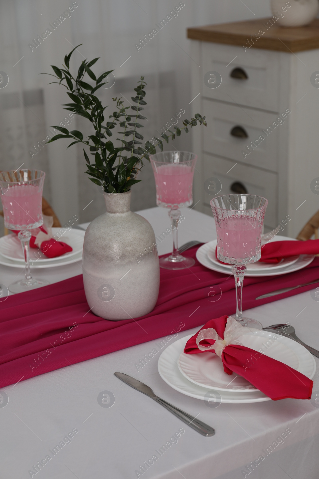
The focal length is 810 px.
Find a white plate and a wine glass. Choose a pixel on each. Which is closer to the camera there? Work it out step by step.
White plate: at (192, 388), depth ~ 122.2 cm
Wine glass: at (239, 239), depth ~ 137.4 cm
Compare the depths: 122.2 < 137.4
Closer: white plate
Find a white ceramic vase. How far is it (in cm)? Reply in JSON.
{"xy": [120, 262], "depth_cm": 140.3}
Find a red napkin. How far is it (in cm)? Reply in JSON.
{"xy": [256, 367], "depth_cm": 120.8}
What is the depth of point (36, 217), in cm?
161.3
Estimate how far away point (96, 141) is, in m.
1.372
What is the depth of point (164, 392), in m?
1.240
